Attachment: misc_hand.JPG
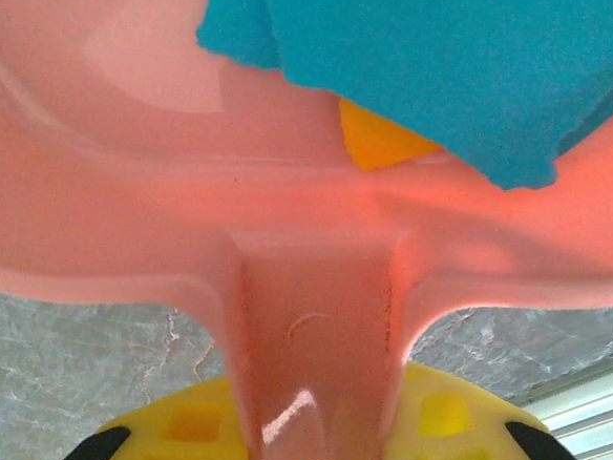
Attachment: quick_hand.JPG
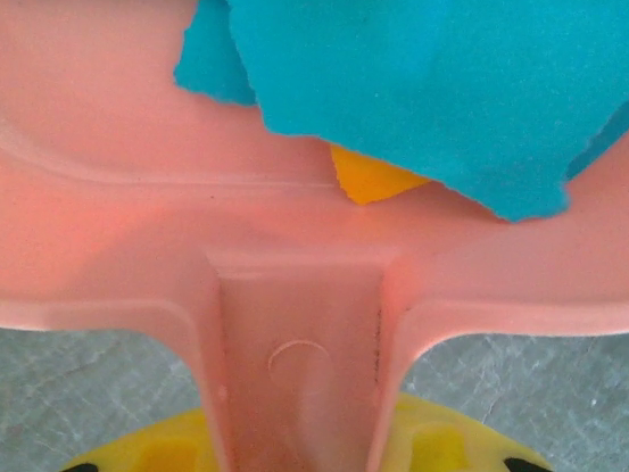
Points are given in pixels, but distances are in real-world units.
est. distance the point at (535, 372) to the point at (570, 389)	32mm
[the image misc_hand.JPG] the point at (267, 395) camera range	72mm
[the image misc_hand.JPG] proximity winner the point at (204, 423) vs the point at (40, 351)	The point at (204, 423)
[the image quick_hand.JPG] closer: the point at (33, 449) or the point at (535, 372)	The point at (33, 449)
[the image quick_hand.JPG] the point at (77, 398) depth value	301mm
